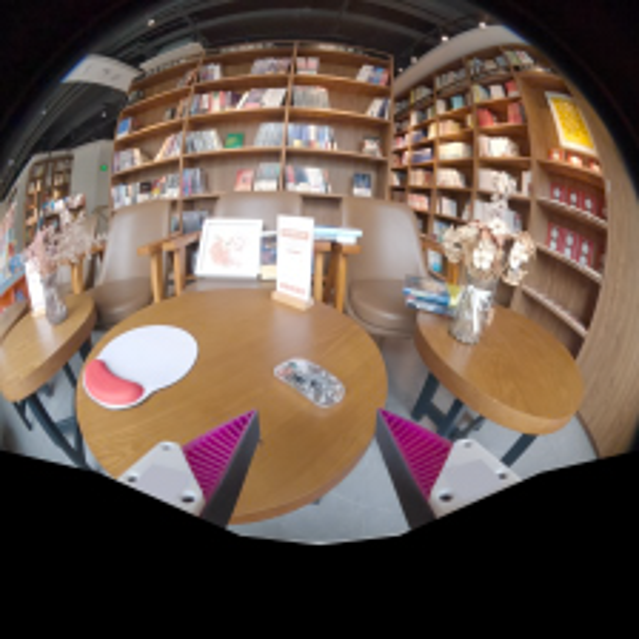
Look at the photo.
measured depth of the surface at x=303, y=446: 27.8 cm
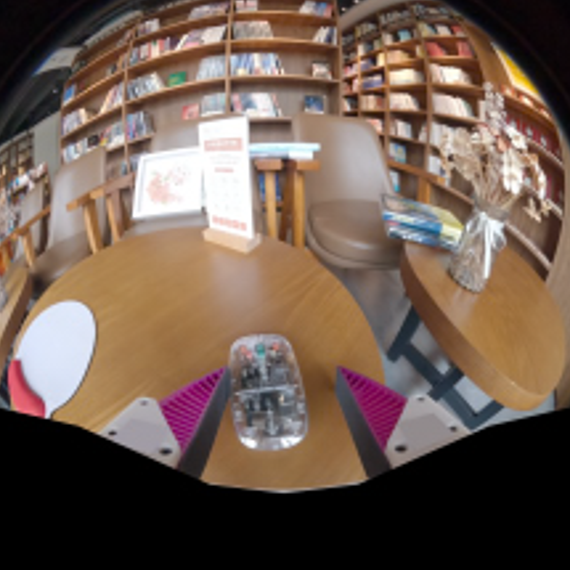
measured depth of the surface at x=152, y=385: 18.6 cm
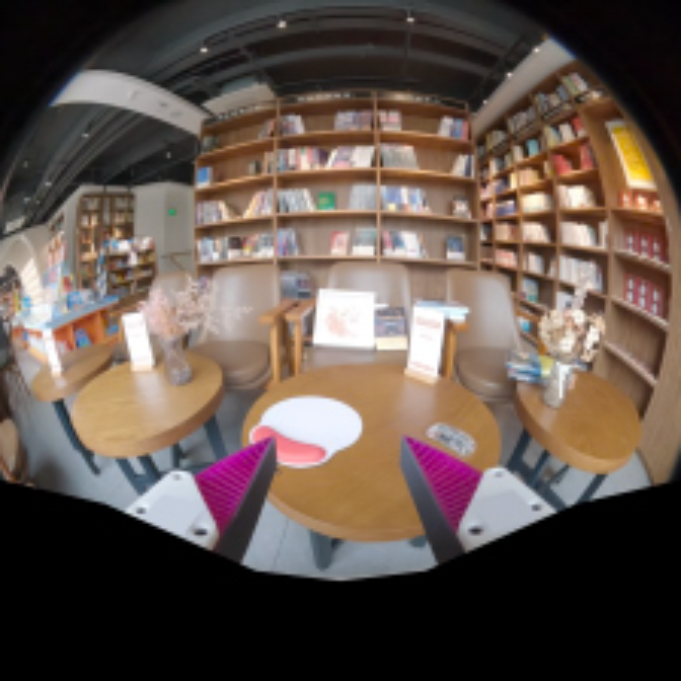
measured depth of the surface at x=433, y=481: 10.0 cm
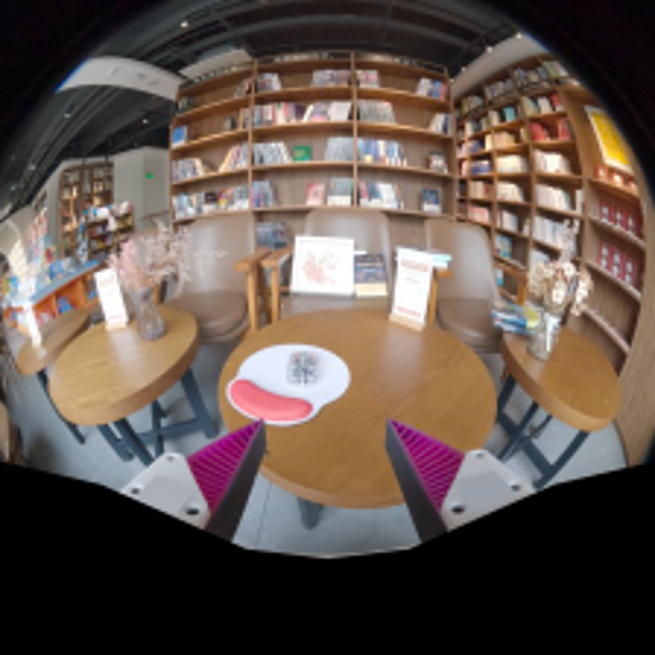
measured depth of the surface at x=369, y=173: 200.9 cm
